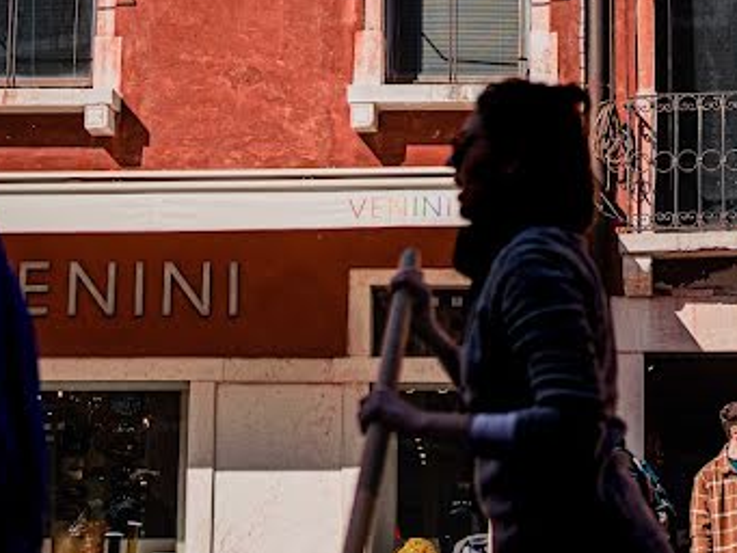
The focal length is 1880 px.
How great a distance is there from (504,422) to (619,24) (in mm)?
10684

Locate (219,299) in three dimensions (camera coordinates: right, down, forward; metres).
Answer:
(-1.02, 0.16, 13.08)

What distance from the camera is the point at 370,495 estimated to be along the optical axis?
2844 mm

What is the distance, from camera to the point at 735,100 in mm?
13015

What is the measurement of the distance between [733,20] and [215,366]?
14.5 feet

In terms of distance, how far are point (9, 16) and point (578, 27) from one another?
4.04m

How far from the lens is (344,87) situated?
13.2 meters

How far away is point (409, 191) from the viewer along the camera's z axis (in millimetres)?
11922

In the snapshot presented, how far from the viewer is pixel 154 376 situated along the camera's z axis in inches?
517

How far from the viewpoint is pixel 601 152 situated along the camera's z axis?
507 inches

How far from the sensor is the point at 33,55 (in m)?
13.7

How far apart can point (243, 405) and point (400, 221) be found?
82.5 inches

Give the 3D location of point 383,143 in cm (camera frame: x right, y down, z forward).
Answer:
(11, -92, 1315)

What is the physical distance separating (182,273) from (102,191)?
0.98 meters

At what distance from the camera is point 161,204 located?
12.2 meters

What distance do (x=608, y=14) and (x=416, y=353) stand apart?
2.75 metres

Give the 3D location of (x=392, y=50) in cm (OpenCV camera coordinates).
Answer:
(18, -159, 1350)

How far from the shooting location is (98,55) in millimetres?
13463
